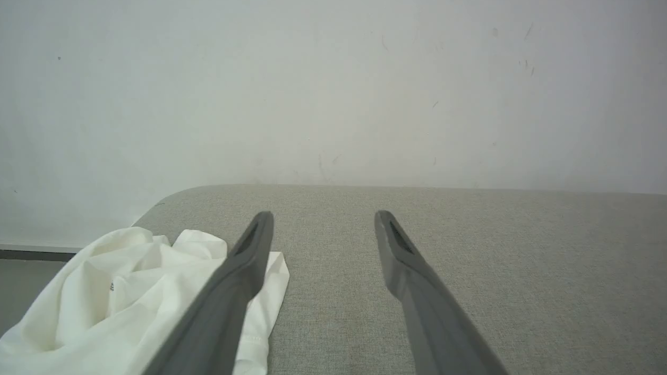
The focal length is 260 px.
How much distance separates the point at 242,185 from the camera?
506 millimetres

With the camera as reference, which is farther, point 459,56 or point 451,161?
point 451,161

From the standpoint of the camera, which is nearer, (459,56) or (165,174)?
(459,56)

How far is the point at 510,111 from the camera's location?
1.794 feet

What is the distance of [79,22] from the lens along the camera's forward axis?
0.464 m

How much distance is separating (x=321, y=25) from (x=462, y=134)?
0.373 metres

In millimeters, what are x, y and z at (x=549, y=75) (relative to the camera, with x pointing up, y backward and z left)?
(226, -504, -434)

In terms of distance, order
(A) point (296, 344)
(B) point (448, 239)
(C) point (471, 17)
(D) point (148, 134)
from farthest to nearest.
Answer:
(D) point (148, 134) → (C) point (471, 17) → (B) point (448, 239) → (A) point (296, 344)

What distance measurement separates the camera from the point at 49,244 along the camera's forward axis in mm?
783

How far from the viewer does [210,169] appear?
2.080ft

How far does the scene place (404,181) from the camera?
2.102 ft

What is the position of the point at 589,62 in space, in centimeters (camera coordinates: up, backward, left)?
(24.9, -48.8, -51.1)

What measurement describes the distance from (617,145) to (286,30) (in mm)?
794

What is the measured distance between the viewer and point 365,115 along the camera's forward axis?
0.557 metres

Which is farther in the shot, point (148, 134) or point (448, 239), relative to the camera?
point (148, 134)

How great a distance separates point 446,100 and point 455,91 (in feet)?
0.076

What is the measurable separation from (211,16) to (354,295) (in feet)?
1.730

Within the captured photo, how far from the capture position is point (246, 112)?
55.8 cm

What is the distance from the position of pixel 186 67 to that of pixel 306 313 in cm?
51.9

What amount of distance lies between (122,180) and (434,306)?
81.7 cm

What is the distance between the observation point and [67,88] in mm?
531

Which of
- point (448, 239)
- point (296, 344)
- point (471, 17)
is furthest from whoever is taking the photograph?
point (471, 17)

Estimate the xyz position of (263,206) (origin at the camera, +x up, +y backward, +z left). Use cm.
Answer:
(-3.1, -41.6, 11.1)
